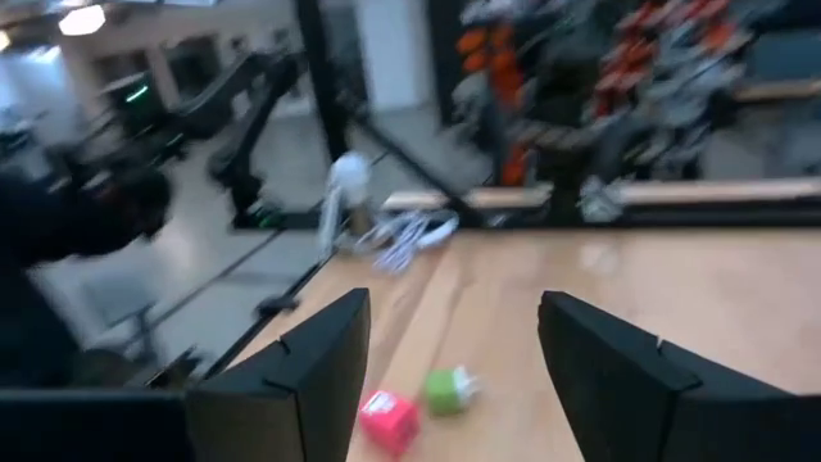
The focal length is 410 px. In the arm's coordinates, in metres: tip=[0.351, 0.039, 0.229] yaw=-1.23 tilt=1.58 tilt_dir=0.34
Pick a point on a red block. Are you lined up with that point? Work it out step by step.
Red block: pixel (389, 421)
Where the gripper would land if lowered straight down: below the picture
Offset right in the picture ~ -0.055 m
Offset up in the picture ~ 0.154 m
Picture right, in the arm's axes = (cos(yaw), sin(yaw)) = (cos(-1.23), sin(-1.23)) = (0.334, -0.942)
Picture up, in the arm's axes = (-sin(yaw), cos(yaw)) = (0.942, 0.334)
Move = offset right * picture right + offset up * picture up = -0.055 * (0.334, -0.942) + 0.154 * (0.942, 0.334) = (0.127, 0.103) m
New position = tip + move = (0.351, 0.039) + (0.127, 0.103) = (0.478, 0.142) m
Length of the move = sqrt(0.127**2 + 0.103**2) = 0.164 m
Lined up (within 0.02 m)? 0.164 >= 0.02, so no
